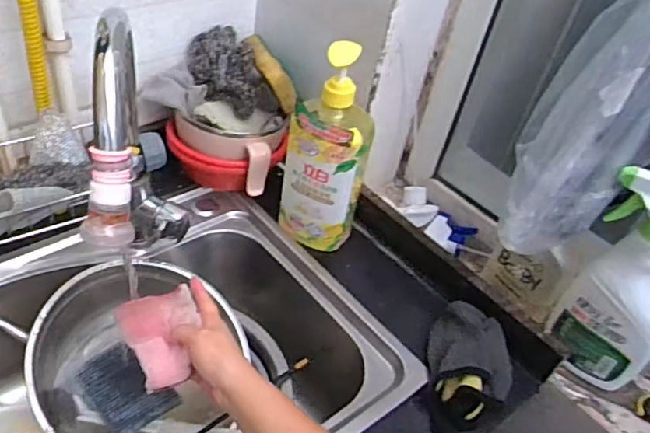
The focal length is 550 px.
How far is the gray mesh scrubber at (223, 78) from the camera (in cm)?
78.2
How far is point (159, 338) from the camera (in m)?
0.561
